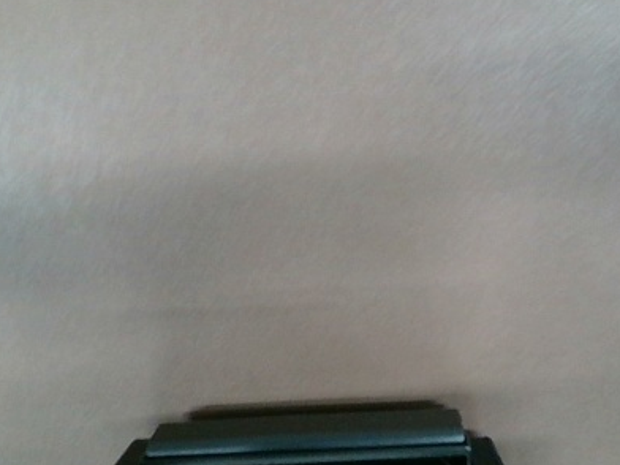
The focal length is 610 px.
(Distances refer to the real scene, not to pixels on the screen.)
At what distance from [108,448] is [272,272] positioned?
0.064 m

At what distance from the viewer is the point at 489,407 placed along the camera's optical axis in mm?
150

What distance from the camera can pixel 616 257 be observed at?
0.141 metres

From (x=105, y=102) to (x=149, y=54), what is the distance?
0.050 ft

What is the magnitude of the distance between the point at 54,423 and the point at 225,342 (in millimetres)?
51

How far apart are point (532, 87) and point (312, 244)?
0.062 m

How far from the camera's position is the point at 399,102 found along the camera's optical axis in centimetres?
14.0

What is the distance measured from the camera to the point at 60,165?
15.0 cm

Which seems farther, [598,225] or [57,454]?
[57,454]

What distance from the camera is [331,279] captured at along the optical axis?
148 mm

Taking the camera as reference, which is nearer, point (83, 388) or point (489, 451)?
point (489, 451)

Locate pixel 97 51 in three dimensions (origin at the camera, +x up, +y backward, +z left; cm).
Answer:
(4.2, -14.5, 4.9)

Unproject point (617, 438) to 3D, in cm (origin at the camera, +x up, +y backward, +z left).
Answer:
(-5.2, -14.8, -7.7)

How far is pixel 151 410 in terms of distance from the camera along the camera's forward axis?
159 millimetres

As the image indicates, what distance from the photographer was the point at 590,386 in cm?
14.6

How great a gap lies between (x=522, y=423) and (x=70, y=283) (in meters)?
0.118

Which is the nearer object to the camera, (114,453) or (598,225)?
(598,225)

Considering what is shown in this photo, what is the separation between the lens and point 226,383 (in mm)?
155

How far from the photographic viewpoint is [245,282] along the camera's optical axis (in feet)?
0.494

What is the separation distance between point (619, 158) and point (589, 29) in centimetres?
3.0

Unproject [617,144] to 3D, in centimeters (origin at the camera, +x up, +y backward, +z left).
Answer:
(2.0, -13.6, -7.1)
